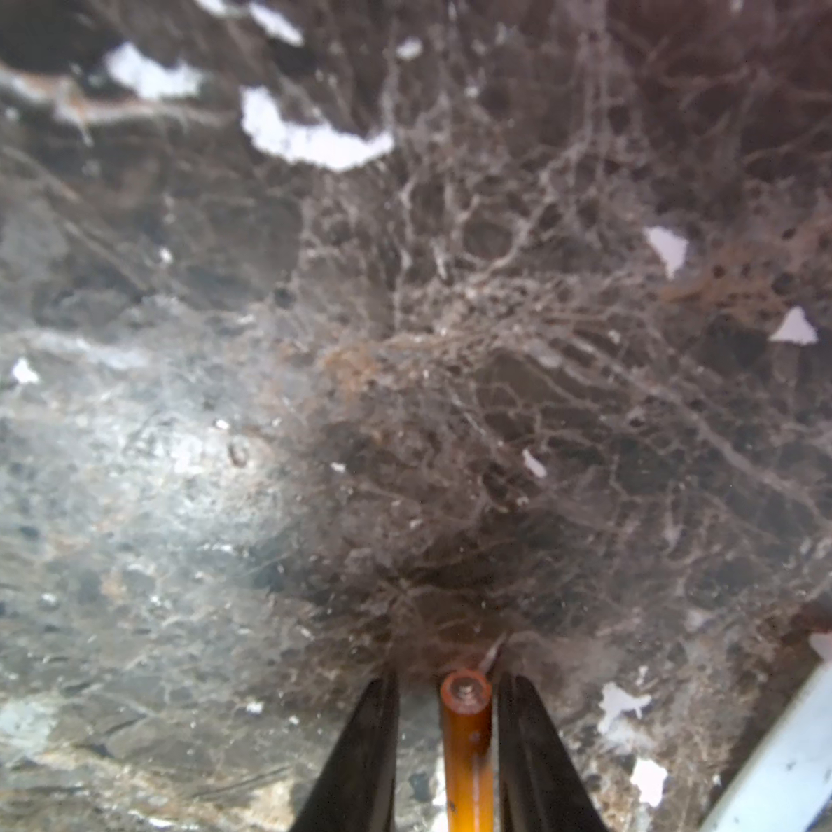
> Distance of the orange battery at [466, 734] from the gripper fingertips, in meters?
0.007
